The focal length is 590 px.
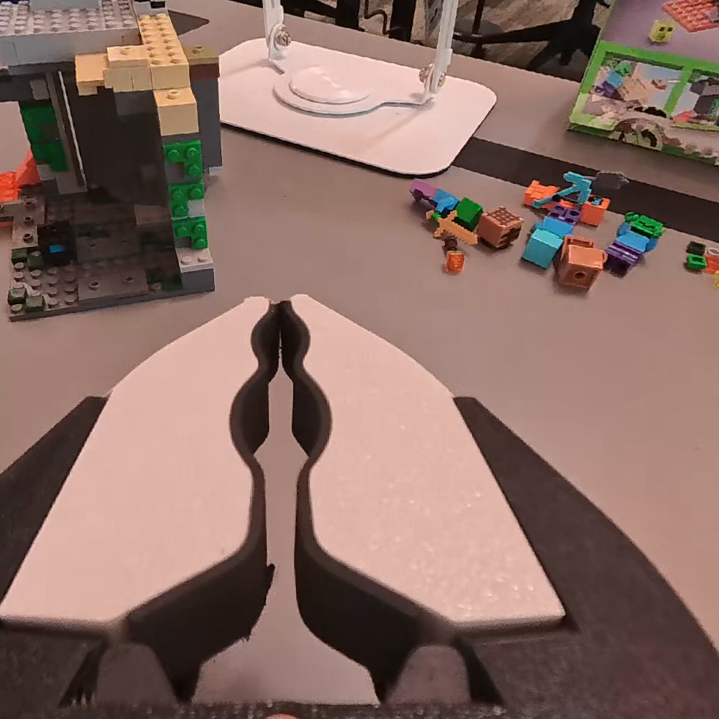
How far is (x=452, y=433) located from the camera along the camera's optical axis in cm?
9.2

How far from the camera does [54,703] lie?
2.13 inches

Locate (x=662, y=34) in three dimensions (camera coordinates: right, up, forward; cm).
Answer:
(18.4, 20.4, 39.3)

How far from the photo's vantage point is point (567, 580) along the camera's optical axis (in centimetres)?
7.3

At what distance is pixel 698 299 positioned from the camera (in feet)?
1.06

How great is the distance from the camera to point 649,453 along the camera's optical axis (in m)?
0.25

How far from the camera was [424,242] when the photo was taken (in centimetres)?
33.2

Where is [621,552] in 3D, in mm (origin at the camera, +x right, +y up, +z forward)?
(30, -23, 77)

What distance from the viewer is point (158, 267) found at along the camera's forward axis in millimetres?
283

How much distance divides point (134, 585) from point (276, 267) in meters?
0.25

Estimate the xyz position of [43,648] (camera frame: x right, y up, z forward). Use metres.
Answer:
(-0.033, -0.030, 0.058)

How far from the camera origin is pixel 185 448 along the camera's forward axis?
0.274 feet

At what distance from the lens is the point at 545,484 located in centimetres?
8.5
